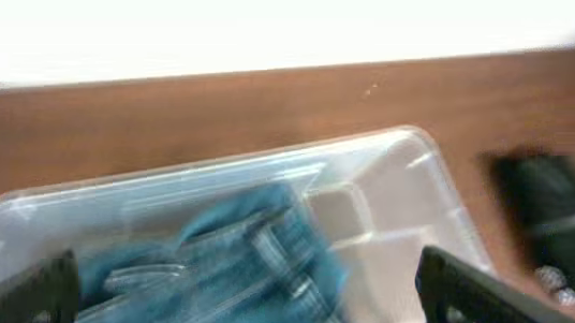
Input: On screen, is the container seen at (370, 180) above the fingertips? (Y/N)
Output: Y.
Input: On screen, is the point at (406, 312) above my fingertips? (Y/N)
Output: N.
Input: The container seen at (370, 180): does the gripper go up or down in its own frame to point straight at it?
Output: Down.
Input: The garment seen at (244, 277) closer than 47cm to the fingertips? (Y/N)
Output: Y.
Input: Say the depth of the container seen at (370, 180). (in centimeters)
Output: 43.6cm.
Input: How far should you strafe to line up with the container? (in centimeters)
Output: Right: 15.1cm.
